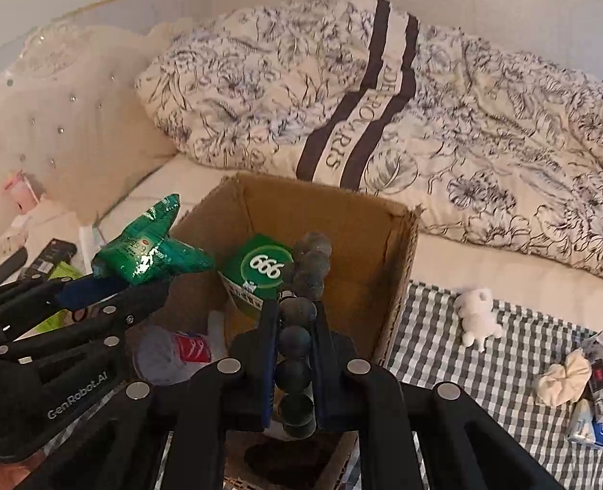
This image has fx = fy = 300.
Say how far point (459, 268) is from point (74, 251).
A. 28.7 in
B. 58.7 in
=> A
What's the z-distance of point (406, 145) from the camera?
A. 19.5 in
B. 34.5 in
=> A
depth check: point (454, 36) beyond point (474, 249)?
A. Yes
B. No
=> A
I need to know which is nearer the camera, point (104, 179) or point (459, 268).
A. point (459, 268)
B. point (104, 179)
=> A
